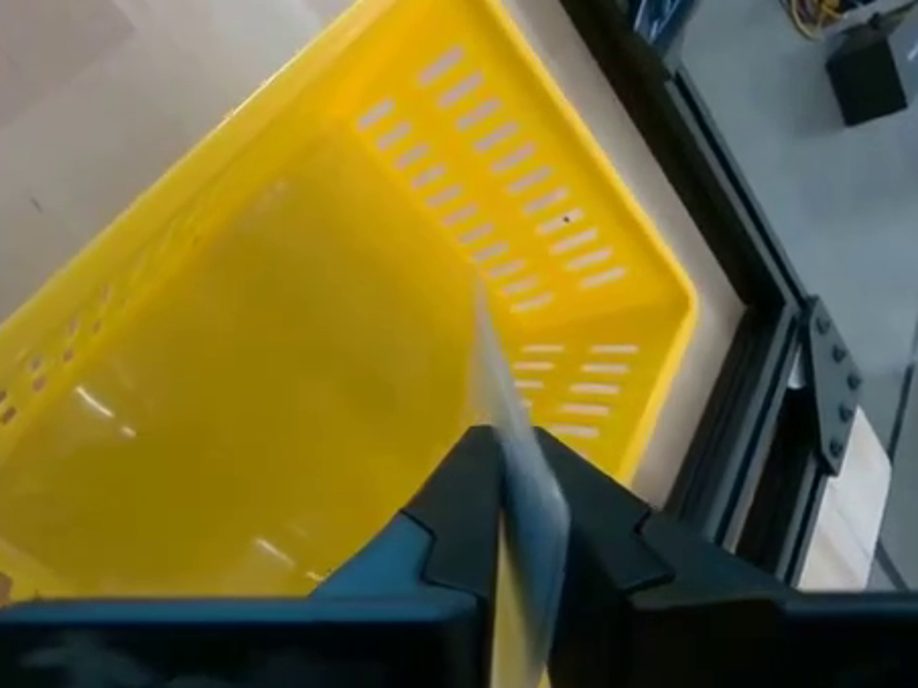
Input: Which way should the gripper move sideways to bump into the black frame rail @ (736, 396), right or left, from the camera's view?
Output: Right.
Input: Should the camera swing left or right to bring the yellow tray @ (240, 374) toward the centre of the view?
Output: Left.
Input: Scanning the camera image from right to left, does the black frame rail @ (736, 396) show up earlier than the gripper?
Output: Yes.
